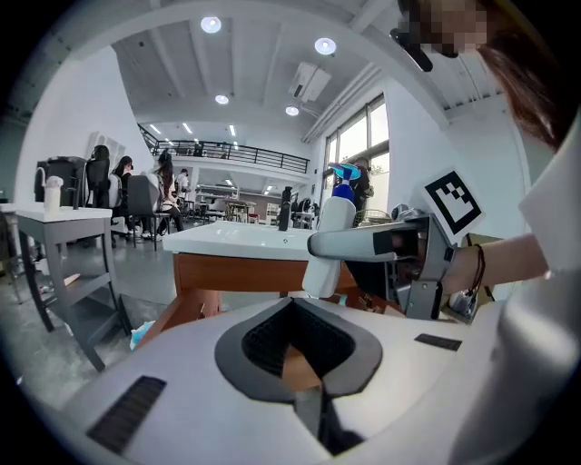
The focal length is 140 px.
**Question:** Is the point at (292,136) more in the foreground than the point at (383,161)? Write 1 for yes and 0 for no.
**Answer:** 0

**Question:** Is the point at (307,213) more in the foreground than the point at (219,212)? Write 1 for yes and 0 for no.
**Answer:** 0

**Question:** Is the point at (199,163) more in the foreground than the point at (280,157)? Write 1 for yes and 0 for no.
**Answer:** 1

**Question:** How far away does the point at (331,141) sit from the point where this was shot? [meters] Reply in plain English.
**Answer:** Maybe 5.18 m.

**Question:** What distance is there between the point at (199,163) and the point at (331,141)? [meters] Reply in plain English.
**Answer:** Best guess: 5.83 m.

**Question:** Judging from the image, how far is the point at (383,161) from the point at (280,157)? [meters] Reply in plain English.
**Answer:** Just about 4.73 m.

